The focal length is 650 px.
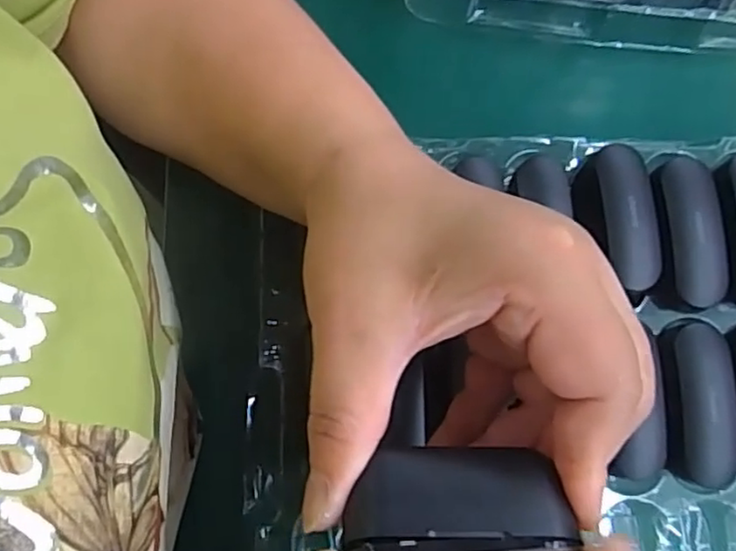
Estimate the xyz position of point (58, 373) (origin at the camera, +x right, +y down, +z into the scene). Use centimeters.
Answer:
(-10.1, 3.2, 20.5)

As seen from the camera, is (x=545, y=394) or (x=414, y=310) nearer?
(x=414, y=310)

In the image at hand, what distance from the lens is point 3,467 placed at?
188 mm

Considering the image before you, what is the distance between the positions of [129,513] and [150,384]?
0.142ft

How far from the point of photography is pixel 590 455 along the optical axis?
0.178 meters

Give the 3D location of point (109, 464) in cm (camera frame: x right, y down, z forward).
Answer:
(-8.7, 6.4, 21.2)

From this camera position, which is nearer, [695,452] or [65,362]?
[65,362]

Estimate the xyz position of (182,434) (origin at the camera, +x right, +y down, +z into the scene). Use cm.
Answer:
(-8.0, 6.8, 27.2)

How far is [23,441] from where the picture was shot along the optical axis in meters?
0.194

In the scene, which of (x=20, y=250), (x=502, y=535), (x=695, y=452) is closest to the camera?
(x=502, y=535)

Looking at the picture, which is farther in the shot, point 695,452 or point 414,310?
point 695,452

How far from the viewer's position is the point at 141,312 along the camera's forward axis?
0.738 ft

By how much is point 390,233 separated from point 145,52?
12.9 centimetres

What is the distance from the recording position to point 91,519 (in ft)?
0.659

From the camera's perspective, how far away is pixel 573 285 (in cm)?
17.3

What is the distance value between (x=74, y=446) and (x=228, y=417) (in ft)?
0.389

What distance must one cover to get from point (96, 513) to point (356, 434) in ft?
0.304

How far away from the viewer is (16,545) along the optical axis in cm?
18.4

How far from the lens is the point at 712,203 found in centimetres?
28.4

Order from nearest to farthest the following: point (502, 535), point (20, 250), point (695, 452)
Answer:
1. point (502, 535)
2. point (20, 250)
3. point (695, 452)

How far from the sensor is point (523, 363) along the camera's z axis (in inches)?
8.50
